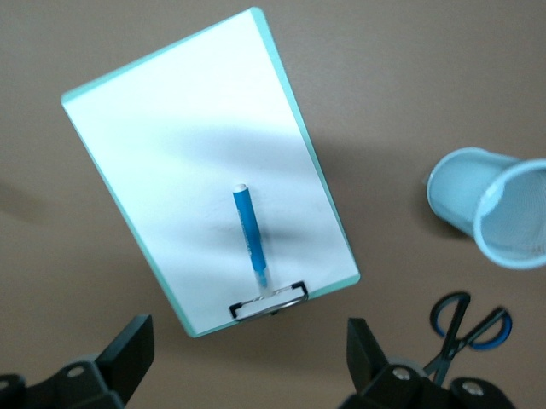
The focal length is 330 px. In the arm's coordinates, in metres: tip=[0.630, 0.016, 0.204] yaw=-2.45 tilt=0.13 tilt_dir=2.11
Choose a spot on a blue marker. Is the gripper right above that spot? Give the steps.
Blue marker: pixel (241, 195)
Spot straight below the gripper: (267, 214)
Offset right in the picture ≈ -0.025 m
Offset up in the picture ≈ 0.025 m
Picture right, in the arm's axes = (cos(yaw), sin(yaw)) = (cos(-2.45), sin(-2.45)) = (-0.770, -0.638)
Picture up, in the arm's axes = (-sin(yaw), cos(yaw)) = (0.638, -0.770)
Move = offset right · picture right + offset up · picture up = -0.025 · (-0.770, -0.638) + 0.025 · (0.638, -0.770) = (0.035, -0.003) m
New position = tip + move = (0.630, 0.016) + (0.035, -0.003) = (0.665, 0.013) m
Distance to move = √(0.035² + (-0.003)²) = 0.035 m
Lined up (within 0.02 m)? 0.035 ≥ 0.02, so no
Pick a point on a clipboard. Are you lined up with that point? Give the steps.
Clipboard: pixel (196, 119)
Spot straight below the gripper: (267, 214)
Offset right in the picture ≈ -0.071 m
Offset up in the picture ≈ 0.101 m
Picture right, in the arm's axes = (cos(yaw), sin(yaw)) = (cos(-2.45), sin(-2.45)) = (-0.770, -0.638)
Picture up, in the arm's axes = (-sin(yaw), cos(yaw)) = (0.638, -0.770)
Move = offset right · picture right + offset up · picture up = -0.071 · (-0.770, -0.638) + 0.101 · (0.638, -0.770) = (0.119, -0.032) m
New position = tip + move = (0.630, 0.016) + (0.119, -0.032) = (0.749, -0.016) m
Distance to move = √(0.119² + (-0.032)²) = 0.123 m
Lined up (within 0.02 m)? 0.123 ≥ 0.02, so no
